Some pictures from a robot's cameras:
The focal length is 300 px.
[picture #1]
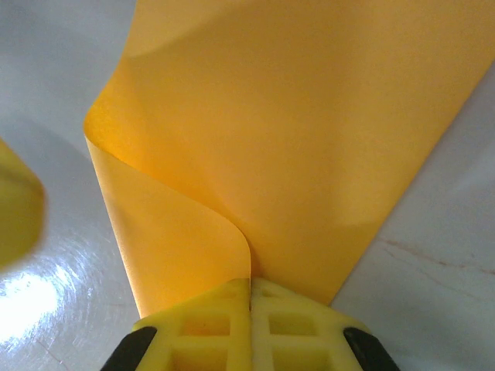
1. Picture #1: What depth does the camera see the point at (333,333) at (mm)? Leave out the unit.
61
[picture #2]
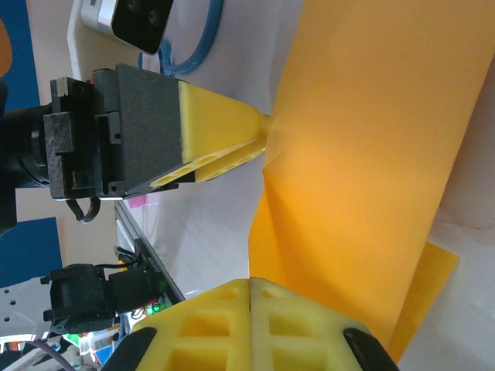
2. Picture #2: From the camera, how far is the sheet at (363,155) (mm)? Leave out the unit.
131
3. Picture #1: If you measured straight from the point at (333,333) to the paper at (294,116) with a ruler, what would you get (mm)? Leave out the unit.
52
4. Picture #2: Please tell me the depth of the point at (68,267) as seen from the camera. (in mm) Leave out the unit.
429
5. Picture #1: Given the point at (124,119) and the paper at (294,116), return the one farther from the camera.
point at (124,119)
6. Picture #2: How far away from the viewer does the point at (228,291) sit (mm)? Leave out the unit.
81
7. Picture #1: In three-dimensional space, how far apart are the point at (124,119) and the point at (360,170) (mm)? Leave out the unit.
81
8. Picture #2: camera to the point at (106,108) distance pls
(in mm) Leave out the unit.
147
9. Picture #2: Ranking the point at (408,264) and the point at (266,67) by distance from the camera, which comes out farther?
point at (266,67)
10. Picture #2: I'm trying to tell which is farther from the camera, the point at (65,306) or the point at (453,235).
point at (65,306)
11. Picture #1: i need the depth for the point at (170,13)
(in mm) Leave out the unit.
94
